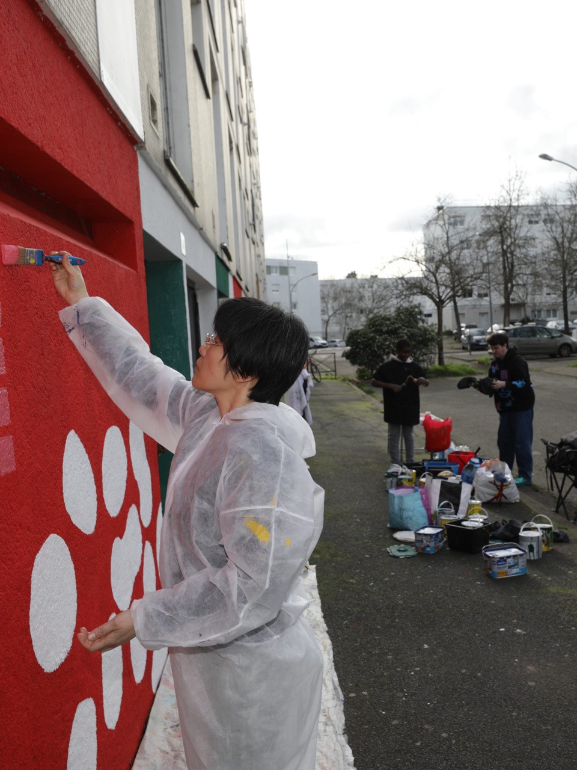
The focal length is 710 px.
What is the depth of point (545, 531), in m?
6.211
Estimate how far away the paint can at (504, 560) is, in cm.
545.3
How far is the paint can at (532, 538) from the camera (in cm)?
590.6
